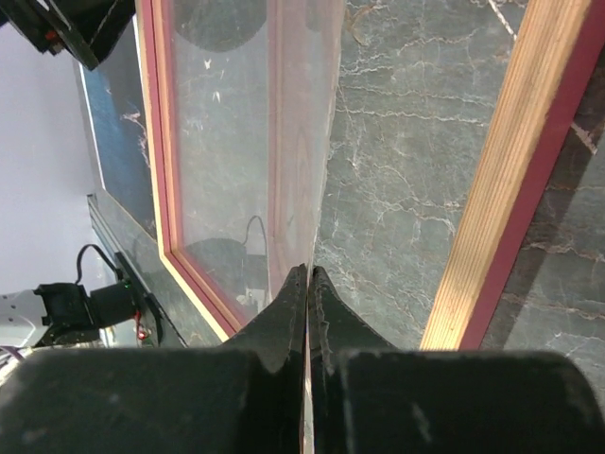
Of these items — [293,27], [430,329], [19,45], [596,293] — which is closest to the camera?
[596,293]

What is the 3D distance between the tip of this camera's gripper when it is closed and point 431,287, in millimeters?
64

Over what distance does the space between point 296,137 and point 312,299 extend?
0.148m

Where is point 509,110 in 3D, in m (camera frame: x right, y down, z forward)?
(0.061, -0.034, 0.118)

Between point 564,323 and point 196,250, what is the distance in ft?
1.098

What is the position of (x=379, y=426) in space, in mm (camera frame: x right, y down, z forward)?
(6, 15, 30)

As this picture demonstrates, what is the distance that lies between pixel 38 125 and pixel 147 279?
1.302ft

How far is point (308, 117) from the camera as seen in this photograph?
22.6cm

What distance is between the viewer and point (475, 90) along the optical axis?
0.143 meters

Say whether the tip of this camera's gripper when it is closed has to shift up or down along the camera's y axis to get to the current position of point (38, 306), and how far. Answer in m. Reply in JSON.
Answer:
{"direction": "down", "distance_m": 0.090}

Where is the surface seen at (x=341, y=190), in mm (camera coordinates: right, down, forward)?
(21, -19, 214)

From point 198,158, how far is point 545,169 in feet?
0.933

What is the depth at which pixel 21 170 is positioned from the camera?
774mm

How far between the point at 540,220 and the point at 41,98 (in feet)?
2.779

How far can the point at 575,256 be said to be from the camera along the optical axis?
5.11 inches

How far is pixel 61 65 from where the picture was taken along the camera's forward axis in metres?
0.735

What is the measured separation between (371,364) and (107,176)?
692mm

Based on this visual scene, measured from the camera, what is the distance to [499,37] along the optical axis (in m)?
0.133

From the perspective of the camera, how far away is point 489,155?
0.127 meters

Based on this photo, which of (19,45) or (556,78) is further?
(19,45)

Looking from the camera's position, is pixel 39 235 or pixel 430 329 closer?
pixel 430 329

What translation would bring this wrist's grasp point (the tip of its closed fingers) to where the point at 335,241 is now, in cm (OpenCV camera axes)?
(1.6, -0.9, 7.9)

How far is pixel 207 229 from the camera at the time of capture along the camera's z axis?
1.223 feet

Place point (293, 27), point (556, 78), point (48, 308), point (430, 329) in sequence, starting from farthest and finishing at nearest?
point (48, 308) → point (293, 27) → point (430, 329) → point (556, 78)

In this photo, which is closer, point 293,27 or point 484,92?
point 484,92

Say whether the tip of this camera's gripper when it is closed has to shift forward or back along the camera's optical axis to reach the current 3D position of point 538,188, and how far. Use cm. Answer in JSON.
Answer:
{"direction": "back", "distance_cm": 2.1}

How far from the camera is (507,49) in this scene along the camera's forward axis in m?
0.132
